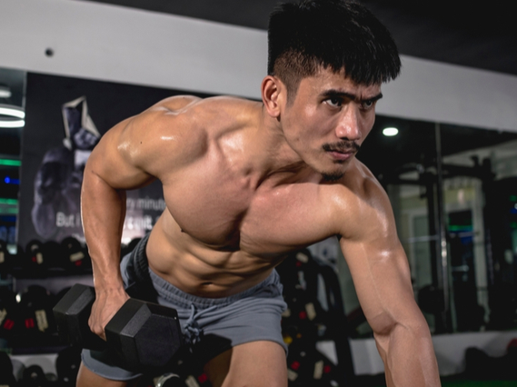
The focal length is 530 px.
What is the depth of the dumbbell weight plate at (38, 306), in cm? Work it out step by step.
Endpoints: (36, 284), (36, 334)
Real size: about 28.6 cm
Size in pixels = 334 - 284 = 50 px
Distance = focal length * real size / size in pixels = 530 * 28.6 / 50 = 303.2 cm
